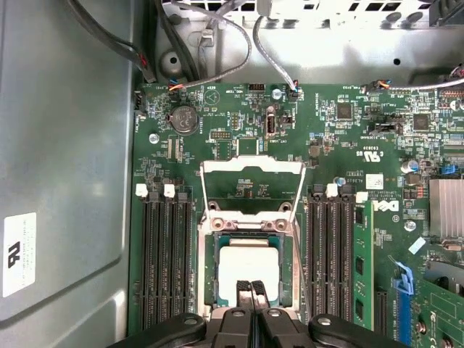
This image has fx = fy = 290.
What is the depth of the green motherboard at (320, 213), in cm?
21.5
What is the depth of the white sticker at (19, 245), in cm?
11.6
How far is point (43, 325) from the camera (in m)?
0.127
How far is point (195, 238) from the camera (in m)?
0.218
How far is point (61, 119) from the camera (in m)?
0.139
